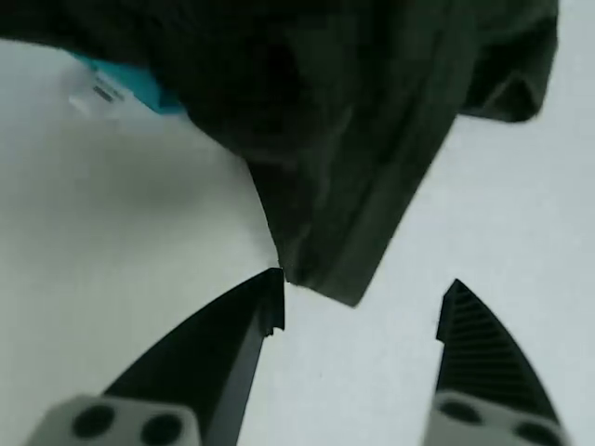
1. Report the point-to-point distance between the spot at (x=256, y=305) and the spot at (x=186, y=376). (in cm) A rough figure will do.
3 centimetres.
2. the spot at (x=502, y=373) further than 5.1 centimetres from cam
Yes.
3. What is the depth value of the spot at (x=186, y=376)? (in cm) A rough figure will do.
9 centimetres.
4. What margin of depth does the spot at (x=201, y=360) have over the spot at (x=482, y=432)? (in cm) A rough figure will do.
2 centimetres.
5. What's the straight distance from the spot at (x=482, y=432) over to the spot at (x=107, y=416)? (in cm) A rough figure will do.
6 centimetres.
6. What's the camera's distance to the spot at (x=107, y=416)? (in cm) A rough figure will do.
7 centimetres.
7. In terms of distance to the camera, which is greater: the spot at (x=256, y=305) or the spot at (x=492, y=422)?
The spot at (x=256, y=305).
